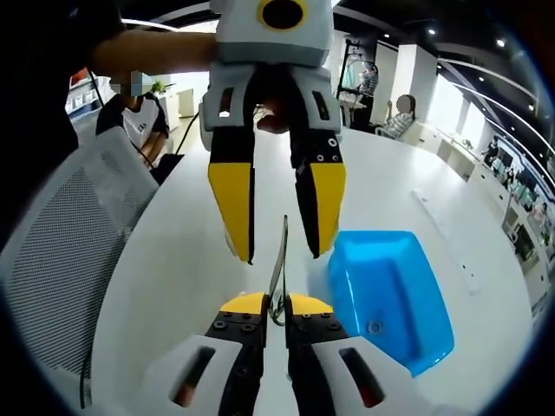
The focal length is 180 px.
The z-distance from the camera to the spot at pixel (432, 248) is 24.1 centimeters.
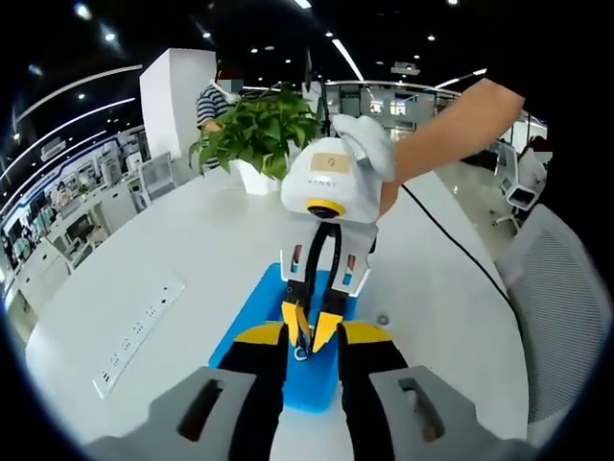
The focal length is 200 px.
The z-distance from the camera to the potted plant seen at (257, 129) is 44.3 centimeters.
